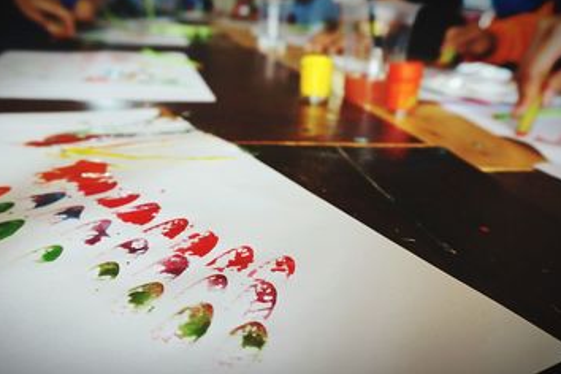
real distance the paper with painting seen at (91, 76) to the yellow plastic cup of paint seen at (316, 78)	315 millimetres.
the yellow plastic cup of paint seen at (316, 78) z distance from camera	636 millimetres.
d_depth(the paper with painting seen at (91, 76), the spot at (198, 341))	442 millimetres.
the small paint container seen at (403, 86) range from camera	597 millimetres.
